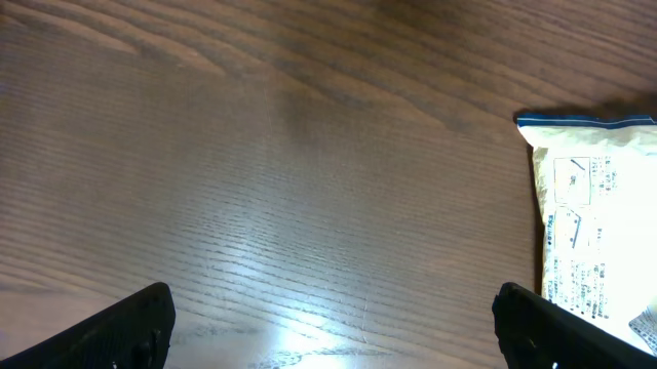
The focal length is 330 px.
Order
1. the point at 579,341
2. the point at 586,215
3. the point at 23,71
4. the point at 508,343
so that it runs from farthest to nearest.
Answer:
the point at 586,215
the point at 23,71
the point at 508,343
the point at 579,341

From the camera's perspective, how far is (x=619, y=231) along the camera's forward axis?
0.26m

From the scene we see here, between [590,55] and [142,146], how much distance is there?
332mm

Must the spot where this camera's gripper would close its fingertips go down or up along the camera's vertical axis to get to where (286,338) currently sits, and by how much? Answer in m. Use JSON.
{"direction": "down", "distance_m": 0.086}

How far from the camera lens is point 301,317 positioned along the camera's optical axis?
10.16 inches

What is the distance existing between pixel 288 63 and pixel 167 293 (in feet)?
0.60

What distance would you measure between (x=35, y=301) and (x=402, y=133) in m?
0.30

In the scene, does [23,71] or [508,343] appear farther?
[23,71]

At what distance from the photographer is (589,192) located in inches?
10.00

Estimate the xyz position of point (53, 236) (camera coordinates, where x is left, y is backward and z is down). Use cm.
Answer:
(20.4, -24.2, 3.7)

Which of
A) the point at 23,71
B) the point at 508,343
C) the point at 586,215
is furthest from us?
the point at 586,215

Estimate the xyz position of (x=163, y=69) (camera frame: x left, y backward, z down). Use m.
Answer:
(0.117, -0.230, -0.081)

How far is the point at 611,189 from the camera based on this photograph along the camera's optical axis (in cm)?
25.5

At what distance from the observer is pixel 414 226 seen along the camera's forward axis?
9.93 inches

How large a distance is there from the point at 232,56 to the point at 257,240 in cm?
13.3

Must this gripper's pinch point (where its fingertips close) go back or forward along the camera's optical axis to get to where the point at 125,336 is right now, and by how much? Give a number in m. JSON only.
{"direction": "back", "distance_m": 0.021}

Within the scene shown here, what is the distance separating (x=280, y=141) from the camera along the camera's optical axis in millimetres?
240

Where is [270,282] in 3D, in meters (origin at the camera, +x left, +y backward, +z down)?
(0.046, -0.253, 0.074)

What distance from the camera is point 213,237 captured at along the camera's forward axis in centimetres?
24.7

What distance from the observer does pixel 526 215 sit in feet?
0.84

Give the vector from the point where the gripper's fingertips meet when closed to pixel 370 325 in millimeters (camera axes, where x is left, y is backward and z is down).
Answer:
(-32, -166, 76)

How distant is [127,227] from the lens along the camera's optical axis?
0.24 metres

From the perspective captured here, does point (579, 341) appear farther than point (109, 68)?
No

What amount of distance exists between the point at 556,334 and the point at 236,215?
21.2cm

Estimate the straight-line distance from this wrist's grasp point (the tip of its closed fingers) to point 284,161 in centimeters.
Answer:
15.9

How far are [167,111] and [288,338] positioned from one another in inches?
7.60

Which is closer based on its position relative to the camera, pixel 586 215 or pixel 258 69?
pixel 258 69
